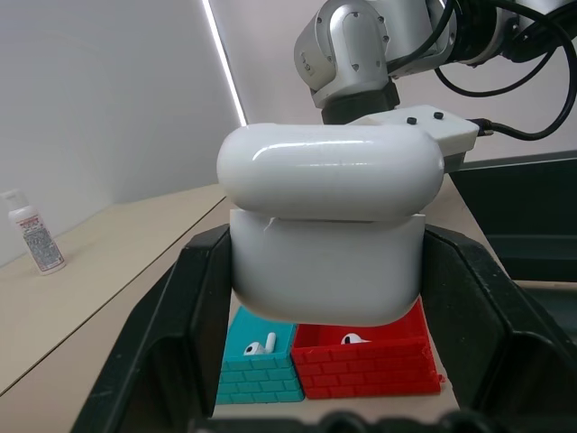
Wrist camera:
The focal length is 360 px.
Operator: Distance of the surface at (440, 233) from the lens?
A. 8.9 cm
B. 18.3 cm
Robot: A
Operator: What's the range from the camera to the case seen at (329, 235)?
A. 23.8 cm
B. 8.8 cm
C. 5.3 cm
D. 14.5 cm
Robot: B
Operator: farther from camera: the surface at (49, 248) or the surface at (348, 349)?
A. the surface at (348, 349)
B. the surface at (49, 248)
Robot: B
Operator: depth check: the surface at (314, 214) vs the surface at (529, 38), which is farther
A. the surface at (314, 214)
B. the surface at (529, 38)
Robot: B
Operator: Checking: how far is the case seen at (329, 235) from the surface at (314, 214)?
Robot: 0.8 cm
Operator: Please tell me the depth of the surface at (272, 317) as seen from the camera.
A. 21.0 cm
B. 9.6 cm
C. 4.4 cm
Robot: B
Operator: what is distance of the surface at (351, 193) to the camera
A. 7.8 cm
B. 13.8 cm
Robot: A
